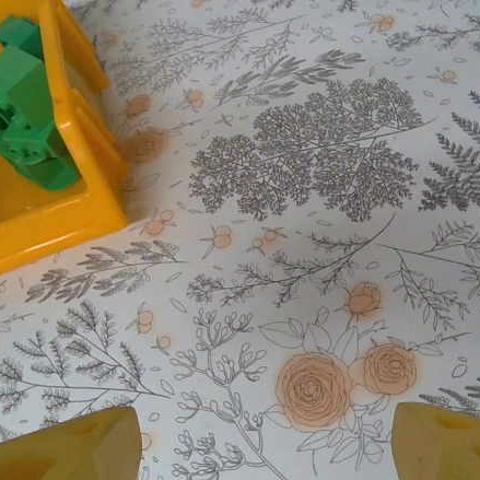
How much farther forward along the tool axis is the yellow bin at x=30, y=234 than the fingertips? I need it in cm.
approximately 16.4 cm
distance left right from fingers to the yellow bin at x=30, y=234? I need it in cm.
13.6 cm left
